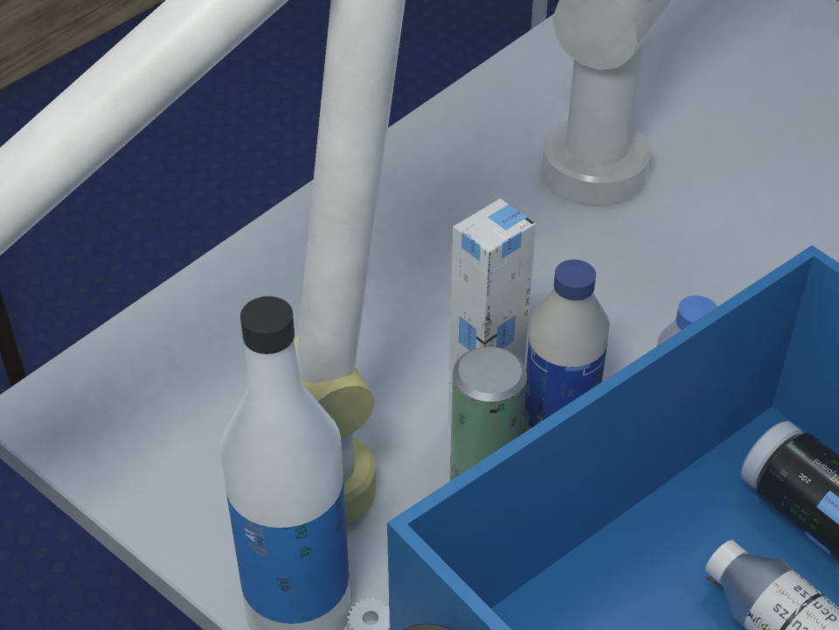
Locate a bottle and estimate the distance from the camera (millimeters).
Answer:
(285, 486), 841 millimeters

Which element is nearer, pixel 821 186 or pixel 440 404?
pixel 440 404

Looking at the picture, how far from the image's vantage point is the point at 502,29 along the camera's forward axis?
9.801ft

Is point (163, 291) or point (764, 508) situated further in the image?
point (163, 291)

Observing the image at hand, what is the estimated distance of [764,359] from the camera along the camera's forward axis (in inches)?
41.94

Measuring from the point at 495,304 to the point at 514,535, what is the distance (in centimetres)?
16.7

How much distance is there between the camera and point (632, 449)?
1.000 m

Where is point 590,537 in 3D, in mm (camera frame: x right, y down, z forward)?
(129, 167, 1041)

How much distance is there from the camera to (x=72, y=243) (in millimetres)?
2500

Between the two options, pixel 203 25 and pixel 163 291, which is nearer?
pixel 203 25

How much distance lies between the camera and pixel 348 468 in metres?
1.033

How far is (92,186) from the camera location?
2.613 metres

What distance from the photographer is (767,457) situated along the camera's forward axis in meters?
1.031

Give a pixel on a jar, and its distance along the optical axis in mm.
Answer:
(798, 482), 1011 mm

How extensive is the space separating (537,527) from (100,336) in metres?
0.441

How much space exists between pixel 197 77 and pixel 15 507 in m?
1.494

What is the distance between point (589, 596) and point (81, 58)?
2207mm

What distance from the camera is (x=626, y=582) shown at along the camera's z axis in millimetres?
1013

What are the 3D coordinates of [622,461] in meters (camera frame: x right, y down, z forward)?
(0.147, 0.106, 1.001)
